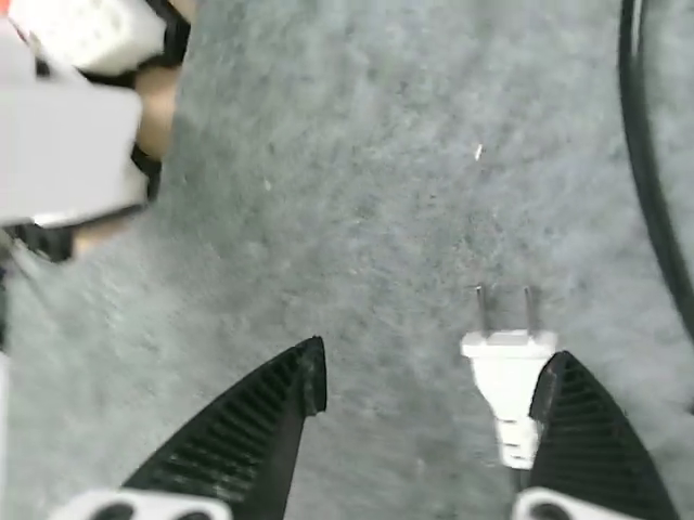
Find the distance between the surface at 388,250 and the camera.
a) 2.8 cm
b) 16.2 cm
c) 9.0 cm
d) 5.0 cm
=> b
Check whether the distance from the camera to the surface at 317,252 exceeds 40 cm.
a) Yes
b) No
=> b
How far into the scene is the surface at 579,198, counting from the camera?
a) 106.0 cm
b) 13.7 cm
c) 53.6 cm
d) 27.1 cm
=> b
Determine whether the surface at 298,41 is located at a distance greater than 9 cm from the camera.
a) No
b) Yes
=> b
How far away from the viewer does the surface at 668,233 sit?
a) 23.6 cm
b) 7.2 cm
c) 4.0 cm
d) 13.1 cm
=> d
Please report the distance between the lens and the surface at 441,103.
a) 9.7 cm
b) 14.3 cm
=> b
If I'm looking through this camera, how far away is the surface at 92,62?
a) 10.0 cm
b) 16.1 cm
=> b
